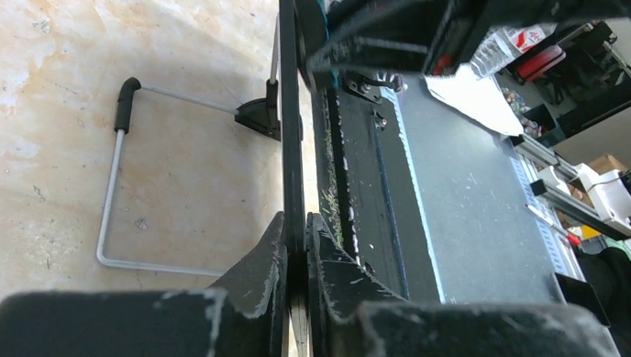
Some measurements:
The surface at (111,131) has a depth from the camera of 28.6cm.
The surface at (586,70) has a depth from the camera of 477.8cm.
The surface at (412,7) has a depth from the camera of 22.9cm.
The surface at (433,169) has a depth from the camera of 57.7cm.
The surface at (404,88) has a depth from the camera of 64.7cm.
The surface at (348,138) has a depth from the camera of 48.2cm.
